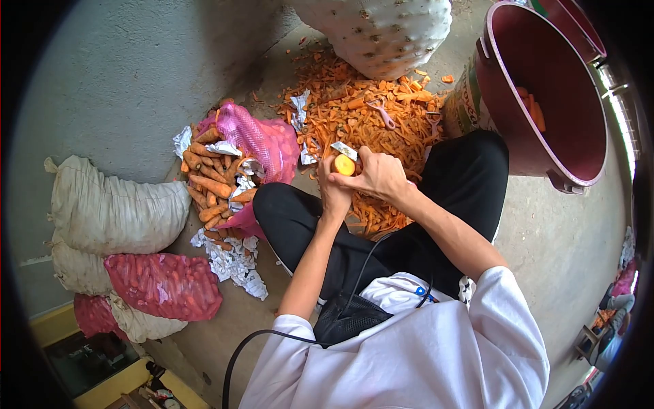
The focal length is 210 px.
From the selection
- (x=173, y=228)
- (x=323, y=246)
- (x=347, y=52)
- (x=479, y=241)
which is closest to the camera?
(x=479, y=241)

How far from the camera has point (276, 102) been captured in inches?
32.99

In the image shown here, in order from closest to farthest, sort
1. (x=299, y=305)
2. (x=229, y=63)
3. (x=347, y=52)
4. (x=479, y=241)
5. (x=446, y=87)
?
(x=479, y=241) → (x=299, y=305) → (x=347, y=52) → (x=446, y=87) → (x=229, y=63)

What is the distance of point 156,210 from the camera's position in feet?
2.466

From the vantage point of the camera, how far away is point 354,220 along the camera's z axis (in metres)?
0.817

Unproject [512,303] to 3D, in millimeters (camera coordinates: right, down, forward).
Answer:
(246, 132, 173)

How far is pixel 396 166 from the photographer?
35.3 cm

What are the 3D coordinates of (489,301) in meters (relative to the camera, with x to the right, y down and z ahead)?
(0.225, 0.134, 0.205)

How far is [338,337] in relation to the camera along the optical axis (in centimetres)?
30.8

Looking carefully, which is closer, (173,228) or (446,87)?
(446,87)

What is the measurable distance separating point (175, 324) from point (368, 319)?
1.384 metres

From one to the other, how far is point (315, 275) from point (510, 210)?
0.844 m

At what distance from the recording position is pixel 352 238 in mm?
447

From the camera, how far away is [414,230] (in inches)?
14.65

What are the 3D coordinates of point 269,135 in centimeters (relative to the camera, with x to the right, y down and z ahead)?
(-18.6, -22.2, 62.4)

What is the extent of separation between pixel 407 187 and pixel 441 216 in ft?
0.249

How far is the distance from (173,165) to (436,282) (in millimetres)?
1412

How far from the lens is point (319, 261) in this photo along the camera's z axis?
39.1cm

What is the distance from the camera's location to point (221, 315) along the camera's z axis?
42.77 inches

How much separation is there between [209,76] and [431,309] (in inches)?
45.78

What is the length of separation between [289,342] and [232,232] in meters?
0.751

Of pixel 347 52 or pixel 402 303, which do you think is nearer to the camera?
pixel 402 303
